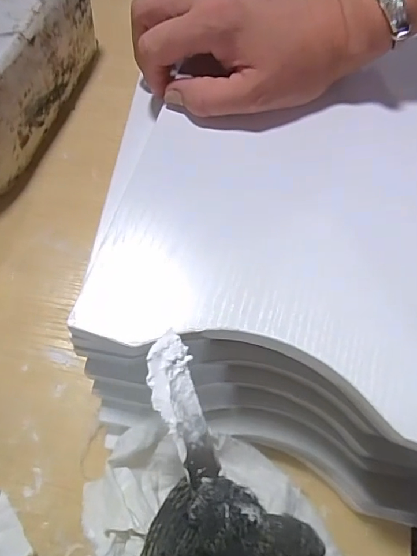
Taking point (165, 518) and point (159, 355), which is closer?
point (165, 518)

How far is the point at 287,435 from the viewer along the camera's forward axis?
28.9cm

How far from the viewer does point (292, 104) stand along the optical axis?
270 mm

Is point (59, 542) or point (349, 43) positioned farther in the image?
point (59, 542)

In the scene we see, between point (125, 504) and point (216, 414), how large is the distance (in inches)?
2.89

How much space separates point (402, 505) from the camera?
0.922ft

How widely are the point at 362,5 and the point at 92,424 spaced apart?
11.89 inches

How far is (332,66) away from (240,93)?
0.183ft

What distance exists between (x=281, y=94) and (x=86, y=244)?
0.197 meters

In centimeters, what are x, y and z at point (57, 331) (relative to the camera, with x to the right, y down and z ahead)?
(-11.5, 4.0, 33.5)

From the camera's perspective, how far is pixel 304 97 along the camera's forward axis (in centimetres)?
26.8

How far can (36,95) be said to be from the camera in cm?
35.6

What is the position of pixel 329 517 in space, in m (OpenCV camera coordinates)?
(0.074, 0.150, 0.307)

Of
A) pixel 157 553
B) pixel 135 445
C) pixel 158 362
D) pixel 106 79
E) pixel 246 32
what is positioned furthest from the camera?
pixel 106 79

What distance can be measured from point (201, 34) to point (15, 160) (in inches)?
8.06

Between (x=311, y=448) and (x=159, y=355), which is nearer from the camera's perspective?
(x=159, y=355)

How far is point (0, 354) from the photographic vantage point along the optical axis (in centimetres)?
32.3

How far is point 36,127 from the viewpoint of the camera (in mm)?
372

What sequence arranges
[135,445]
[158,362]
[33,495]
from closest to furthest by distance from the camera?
[158,362], [135,445], [33,495]

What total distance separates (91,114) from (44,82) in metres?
0.067

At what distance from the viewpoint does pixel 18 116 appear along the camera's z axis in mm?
342

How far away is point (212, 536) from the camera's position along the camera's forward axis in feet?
0.589

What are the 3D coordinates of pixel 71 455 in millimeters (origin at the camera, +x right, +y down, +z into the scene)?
(-92, 117, 301)
